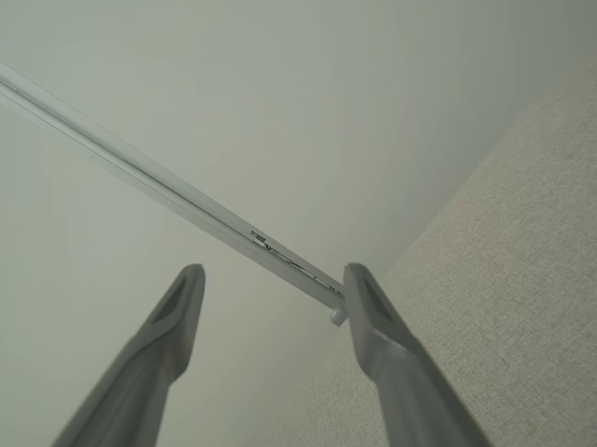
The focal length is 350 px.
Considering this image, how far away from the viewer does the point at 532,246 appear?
27.3cm

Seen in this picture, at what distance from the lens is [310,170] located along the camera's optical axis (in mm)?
703

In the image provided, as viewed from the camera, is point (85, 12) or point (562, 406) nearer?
point (562, 406)

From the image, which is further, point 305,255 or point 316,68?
point 305,255

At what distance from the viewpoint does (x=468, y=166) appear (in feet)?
2.28

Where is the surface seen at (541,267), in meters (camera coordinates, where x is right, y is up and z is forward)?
(0.171, -0.031, 0.255)

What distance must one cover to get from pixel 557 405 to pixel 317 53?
0.62 meters

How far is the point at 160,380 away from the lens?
0.08m

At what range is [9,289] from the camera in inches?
28.74

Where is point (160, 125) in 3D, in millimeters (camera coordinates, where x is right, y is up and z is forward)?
(-276, 195, 677)

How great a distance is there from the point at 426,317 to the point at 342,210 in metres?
0.42

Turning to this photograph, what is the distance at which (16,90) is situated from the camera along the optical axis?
63.8 centimetres

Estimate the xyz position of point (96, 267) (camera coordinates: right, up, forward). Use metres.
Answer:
(-0.457, -0.098, 0.738)

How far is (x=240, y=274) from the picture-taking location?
2.508 feet

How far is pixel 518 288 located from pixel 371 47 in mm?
526

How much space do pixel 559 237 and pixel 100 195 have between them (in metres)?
0.75

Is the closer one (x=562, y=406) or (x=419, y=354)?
(x=419, y=354)

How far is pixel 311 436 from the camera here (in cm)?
35.1

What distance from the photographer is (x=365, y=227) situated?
28.87 inches

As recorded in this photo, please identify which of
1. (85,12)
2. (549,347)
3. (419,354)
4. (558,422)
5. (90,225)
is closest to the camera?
(419,354)

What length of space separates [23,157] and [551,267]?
872 millimetres

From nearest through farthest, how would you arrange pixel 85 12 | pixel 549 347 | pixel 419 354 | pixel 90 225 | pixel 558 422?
1. pixel 419 354
2. pixel 558 422
3. pixel 549 347
4. pixel 85 12
5. pixel 90 225

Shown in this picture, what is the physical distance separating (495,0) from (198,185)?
0.62 meters
